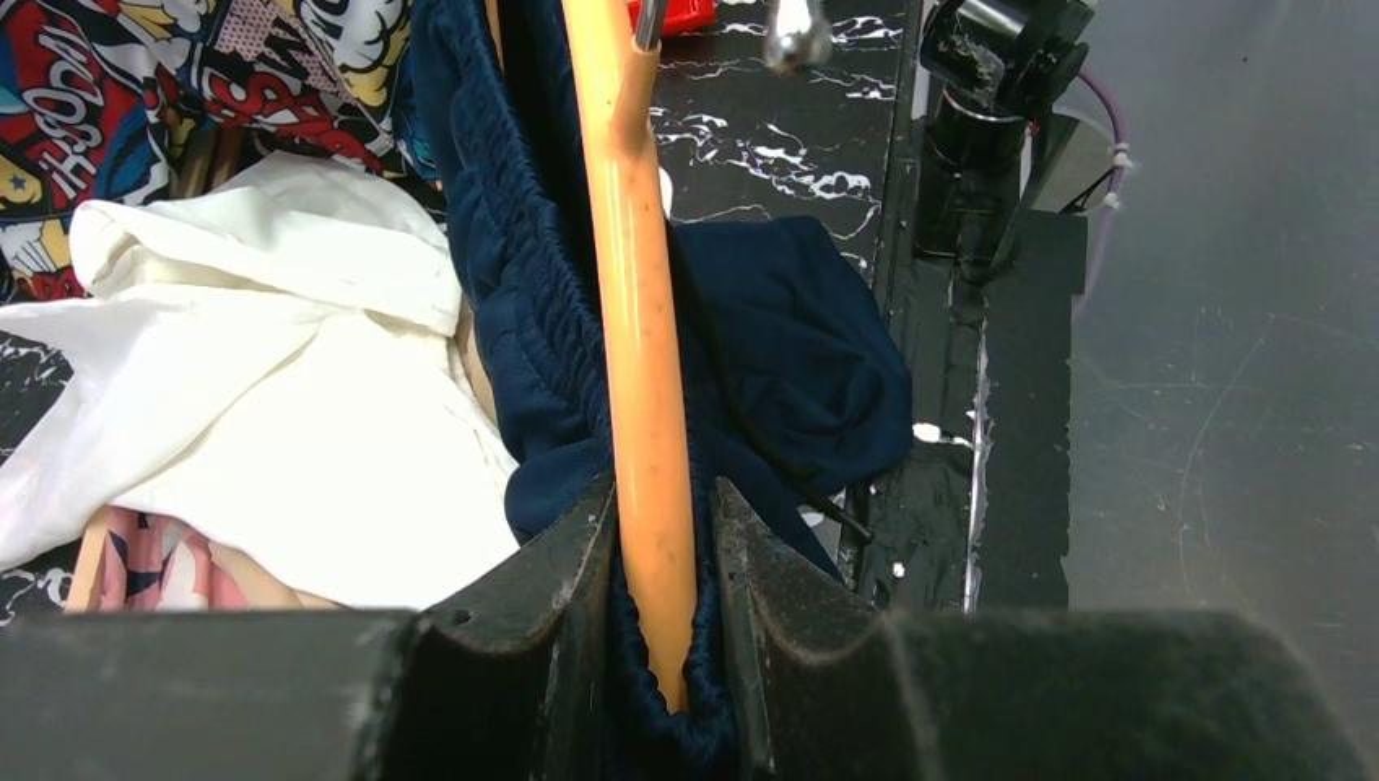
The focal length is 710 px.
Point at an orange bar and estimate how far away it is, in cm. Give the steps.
Pixel: (615, 69)
Opposite edges: (607, 357), (677, 349)
Size in the image = √((677 - 607)² + (357 - 349)²) = 70 px
Real size ≈ 1.0 cm
Distance = focal length · real size / size in the image = 710 · 1.0 / 70 = 10.1 cm
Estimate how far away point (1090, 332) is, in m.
0.458
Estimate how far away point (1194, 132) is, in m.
0.507
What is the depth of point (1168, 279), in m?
0.467
